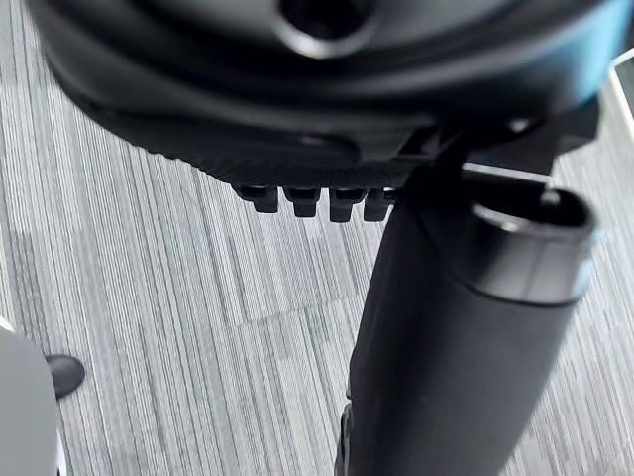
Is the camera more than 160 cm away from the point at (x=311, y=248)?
No
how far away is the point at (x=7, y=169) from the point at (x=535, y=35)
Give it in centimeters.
70.2 cm
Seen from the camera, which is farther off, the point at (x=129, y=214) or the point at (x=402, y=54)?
The point at (x=129, y=214)
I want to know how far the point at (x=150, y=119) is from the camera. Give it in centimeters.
5.6 cm
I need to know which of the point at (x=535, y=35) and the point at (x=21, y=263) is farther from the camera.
The point at (x=21, y=263)
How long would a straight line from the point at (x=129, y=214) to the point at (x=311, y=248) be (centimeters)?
36.7 cm
